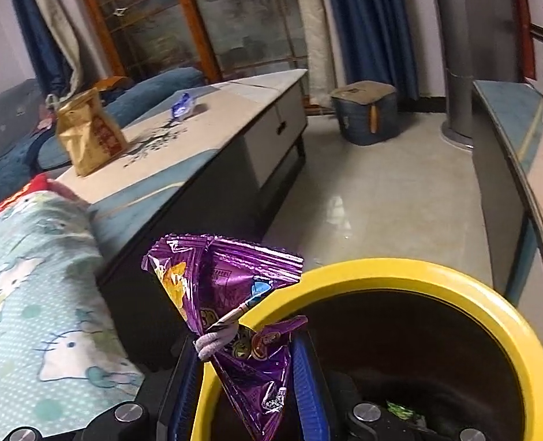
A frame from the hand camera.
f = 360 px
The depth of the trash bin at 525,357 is 18.9 cm.
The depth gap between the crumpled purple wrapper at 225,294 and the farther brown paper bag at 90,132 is 87.1 cm.
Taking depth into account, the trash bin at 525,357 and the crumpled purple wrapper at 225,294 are 22.0 cm apart.
